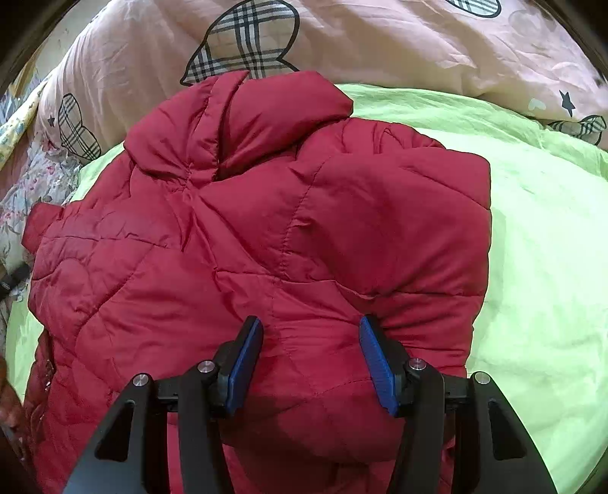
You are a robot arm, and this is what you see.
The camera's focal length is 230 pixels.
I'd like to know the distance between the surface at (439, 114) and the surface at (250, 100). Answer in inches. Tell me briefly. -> The Euclidean distance from the surface at (439, 114) to the surface at (250, 100) measures 8.1 inches.
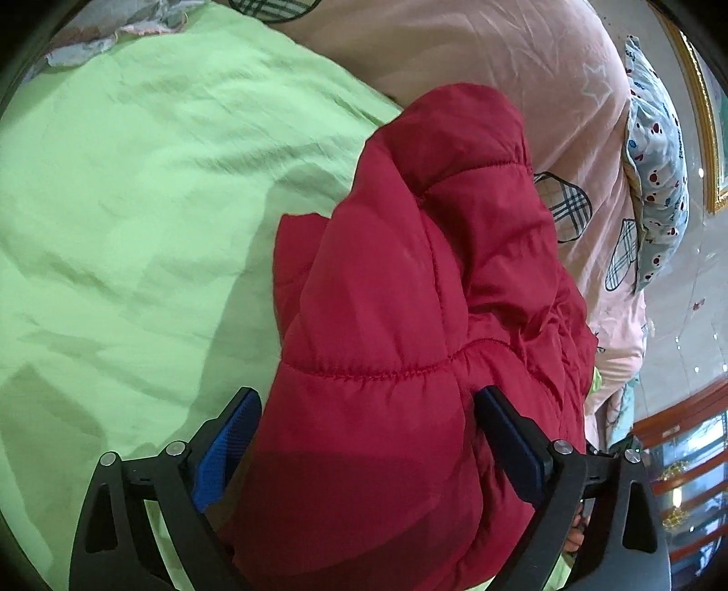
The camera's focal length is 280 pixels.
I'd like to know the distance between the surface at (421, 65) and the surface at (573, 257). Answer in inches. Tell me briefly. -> The Euclidean distance from the surface at (421, 65) to the surface at (573, 257) measures 16.7 inches.
